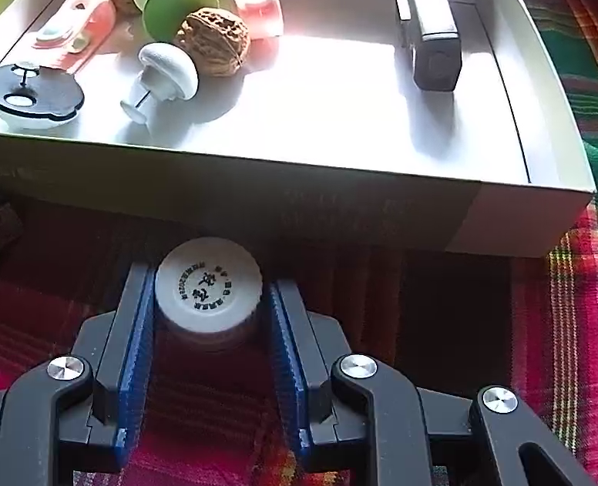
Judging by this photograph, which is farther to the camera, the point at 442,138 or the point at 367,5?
the point at 367,5

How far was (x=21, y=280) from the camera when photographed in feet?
0.45

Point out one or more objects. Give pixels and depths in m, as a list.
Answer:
- open box (363,97): 0.177 m

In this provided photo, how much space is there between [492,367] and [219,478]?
8.1cm

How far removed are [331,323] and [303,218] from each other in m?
0.04

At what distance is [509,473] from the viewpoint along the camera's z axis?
0.06 meters

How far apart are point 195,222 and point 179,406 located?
5.5 centimetres

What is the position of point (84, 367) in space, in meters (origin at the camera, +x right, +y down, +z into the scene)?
(-0.038, 0.024, 0.079)

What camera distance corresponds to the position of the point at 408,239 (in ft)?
0.46

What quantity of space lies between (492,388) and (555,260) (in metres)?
0.08

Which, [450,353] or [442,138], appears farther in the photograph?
[442,138]

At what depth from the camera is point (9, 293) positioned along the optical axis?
0.441 ft

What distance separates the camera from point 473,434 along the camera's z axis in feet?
0.25

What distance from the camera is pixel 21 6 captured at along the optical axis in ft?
0.64

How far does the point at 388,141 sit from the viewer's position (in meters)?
0.17

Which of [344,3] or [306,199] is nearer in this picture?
[306,199]

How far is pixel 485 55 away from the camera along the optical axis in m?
0.19

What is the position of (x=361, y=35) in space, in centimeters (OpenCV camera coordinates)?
(3.1, -9.1, 19.7)
